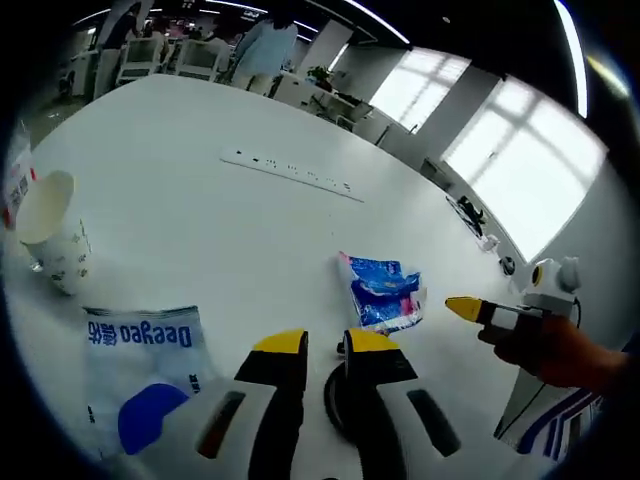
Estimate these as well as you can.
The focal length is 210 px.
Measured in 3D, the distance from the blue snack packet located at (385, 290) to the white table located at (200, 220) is 22.7 cm.
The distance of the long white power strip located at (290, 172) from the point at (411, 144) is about 150.8 cm.
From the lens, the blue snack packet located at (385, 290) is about 24.2 cm away.
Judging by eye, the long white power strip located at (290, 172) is 35.9 cm from the camera.
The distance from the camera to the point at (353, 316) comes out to 22.1 cm.
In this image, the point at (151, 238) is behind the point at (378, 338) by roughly 5.8 cm.
